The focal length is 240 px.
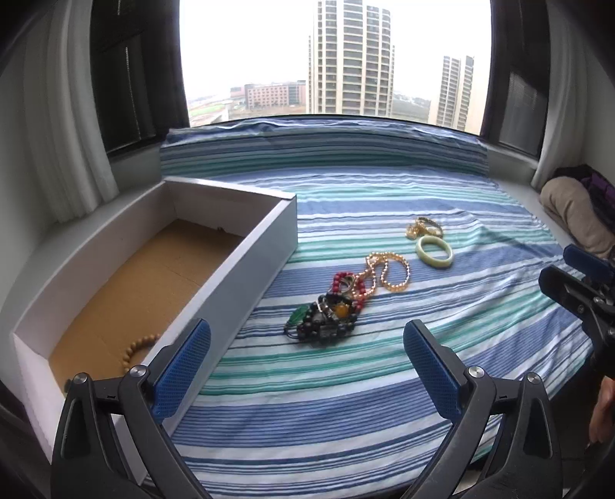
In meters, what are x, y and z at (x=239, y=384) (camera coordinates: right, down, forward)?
(-0.077, 0.154, 0.241)

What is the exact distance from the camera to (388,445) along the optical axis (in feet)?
0.60

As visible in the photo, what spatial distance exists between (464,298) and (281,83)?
83.6cm

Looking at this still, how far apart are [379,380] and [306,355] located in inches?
3.73

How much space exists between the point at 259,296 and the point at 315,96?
742 mm

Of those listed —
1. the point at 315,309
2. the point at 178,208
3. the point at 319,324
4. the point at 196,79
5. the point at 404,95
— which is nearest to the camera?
the point at 319,324

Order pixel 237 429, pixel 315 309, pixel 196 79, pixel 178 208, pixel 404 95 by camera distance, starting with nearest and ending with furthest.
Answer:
pixel 237 429
pixel 315 309
pixel 178 208
pixel 196 79
pixel 404 95

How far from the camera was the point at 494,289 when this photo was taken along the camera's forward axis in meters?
0.33

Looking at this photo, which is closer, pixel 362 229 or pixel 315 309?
pixel 315 309

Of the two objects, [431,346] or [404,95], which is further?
[404,95]

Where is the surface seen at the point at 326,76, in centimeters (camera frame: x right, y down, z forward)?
(7.5, -63.1, 67.2)

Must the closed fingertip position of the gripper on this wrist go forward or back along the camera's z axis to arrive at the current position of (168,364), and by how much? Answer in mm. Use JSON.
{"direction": "back", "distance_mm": 58}

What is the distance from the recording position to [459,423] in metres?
0.04

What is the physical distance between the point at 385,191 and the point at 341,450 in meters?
0.56

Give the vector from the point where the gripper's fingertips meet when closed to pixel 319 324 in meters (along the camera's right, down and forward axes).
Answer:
(0.018, 0.055, 0.160)

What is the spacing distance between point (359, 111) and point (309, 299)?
0.76 meters

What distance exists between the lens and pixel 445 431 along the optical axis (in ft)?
0.59

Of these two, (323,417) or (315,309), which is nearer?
(323,417)

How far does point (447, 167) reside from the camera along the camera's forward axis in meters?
0.72

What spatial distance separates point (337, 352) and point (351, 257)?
0.18 meters

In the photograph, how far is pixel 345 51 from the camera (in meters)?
0.61

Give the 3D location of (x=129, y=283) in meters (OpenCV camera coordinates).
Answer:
(-0.324, 0.055, 0.346)

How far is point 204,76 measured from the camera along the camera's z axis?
61.3 cm

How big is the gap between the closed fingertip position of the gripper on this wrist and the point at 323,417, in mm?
167

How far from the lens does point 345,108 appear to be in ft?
2.46

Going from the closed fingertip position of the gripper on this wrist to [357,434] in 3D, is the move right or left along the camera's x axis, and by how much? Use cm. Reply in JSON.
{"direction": "right", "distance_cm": 5.6}

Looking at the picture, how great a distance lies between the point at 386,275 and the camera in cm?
37.0
